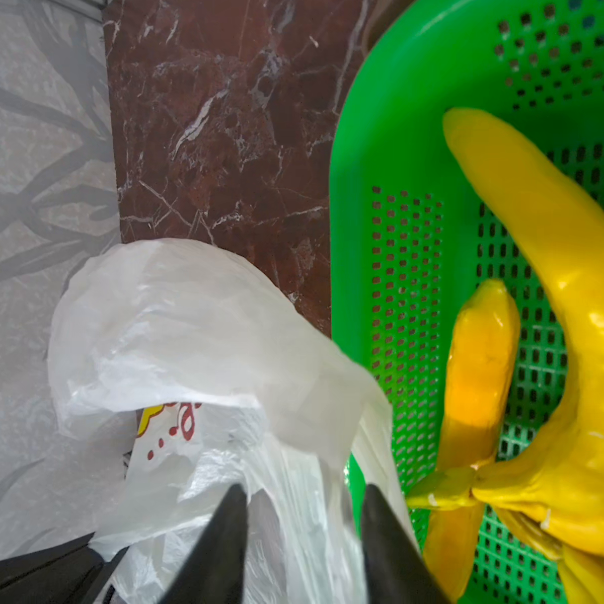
Tell me the horizontal and vertical moves to align the end effector with the green basket at (564,66). In millimeters, please. No need to be exact. Count left and up as positive.
(-117, +109)
How far ahead of the fingertips, along the gripper's axis, is the green basket at (564,66)? In millimeters, please. No need to be exact.
119
What's the distance from the claw tips to the banana at (598,449)? In millimeters, please. No need to be exact.
129
